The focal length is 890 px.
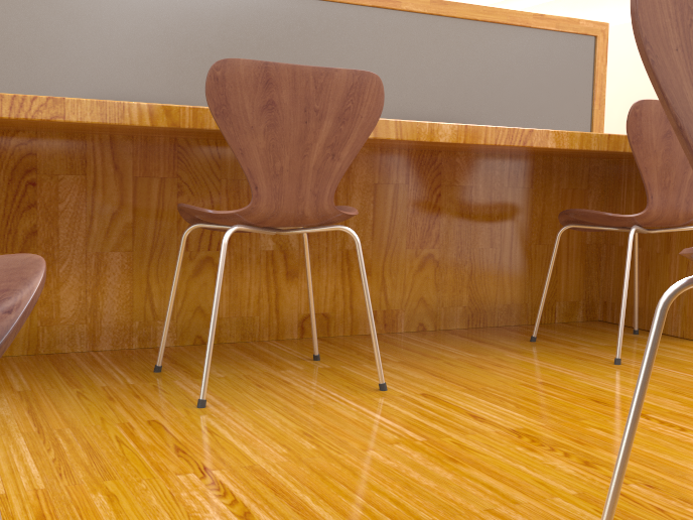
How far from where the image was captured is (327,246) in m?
2.60

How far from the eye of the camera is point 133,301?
2371mm

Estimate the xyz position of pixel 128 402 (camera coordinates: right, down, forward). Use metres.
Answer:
(-0.44, 0.29, 1.81)

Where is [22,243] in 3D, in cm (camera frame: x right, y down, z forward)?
(-80, -4, 224)

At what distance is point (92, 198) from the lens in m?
2.30

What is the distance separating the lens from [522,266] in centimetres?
291

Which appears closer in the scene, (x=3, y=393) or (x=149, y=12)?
(x=3, y=393)

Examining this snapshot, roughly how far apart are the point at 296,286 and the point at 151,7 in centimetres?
85

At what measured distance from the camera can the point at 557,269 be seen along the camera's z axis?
2.98m

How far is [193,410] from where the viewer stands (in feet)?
5.75

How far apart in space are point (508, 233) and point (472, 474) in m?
1.58

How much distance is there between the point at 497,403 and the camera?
6.08ft

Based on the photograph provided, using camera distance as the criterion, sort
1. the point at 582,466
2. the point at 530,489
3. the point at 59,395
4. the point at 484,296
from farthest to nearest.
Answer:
1. the point at 484,296
2. the point at 59,395
3. the point at 582,466
4. the point at 530,489

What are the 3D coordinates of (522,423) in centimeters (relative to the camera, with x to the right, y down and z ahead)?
(34, 31, 169)

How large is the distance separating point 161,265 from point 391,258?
27.4 inches

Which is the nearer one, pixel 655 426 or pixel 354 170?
pixel 655 426

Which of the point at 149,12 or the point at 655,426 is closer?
the point at 655,426

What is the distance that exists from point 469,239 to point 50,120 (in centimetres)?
141

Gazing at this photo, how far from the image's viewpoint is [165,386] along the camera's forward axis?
1.96m

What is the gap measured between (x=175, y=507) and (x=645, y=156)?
1.59m

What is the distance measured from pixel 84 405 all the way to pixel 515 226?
1.59 metres

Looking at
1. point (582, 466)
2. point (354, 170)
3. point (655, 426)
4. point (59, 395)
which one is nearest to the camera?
point (582, 466)

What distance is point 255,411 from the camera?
1.75 m
